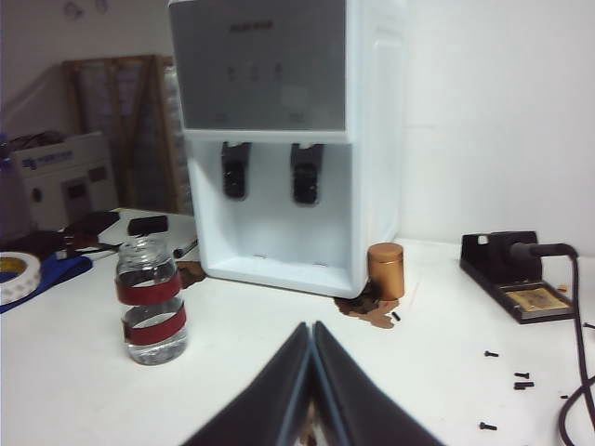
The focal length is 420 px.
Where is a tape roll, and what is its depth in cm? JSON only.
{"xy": [21, 264], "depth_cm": 63.1}
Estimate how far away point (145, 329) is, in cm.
44.1
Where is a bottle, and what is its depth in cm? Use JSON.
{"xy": [147, 276], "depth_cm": 43.1}
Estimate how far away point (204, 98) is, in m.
0.535
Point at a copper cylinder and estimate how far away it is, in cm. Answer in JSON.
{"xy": [385, 255], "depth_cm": 55.6}
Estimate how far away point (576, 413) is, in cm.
37.2
